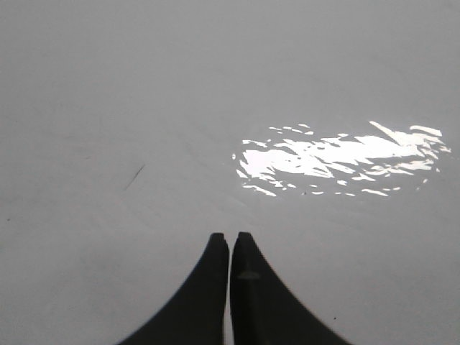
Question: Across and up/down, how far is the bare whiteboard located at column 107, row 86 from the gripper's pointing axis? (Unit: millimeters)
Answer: left by 73 millimeters, up by 36 millimeters

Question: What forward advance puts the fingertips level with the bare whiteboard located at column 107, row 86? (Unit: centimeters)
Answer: 12.3 centimeters

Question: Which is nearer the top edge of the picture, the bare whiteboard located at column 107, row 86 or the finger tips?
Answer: the bare whiteboard located at column 107, row 86

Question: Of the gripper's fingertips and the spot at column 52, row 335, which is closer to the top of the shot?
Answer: the gripper's fingertips

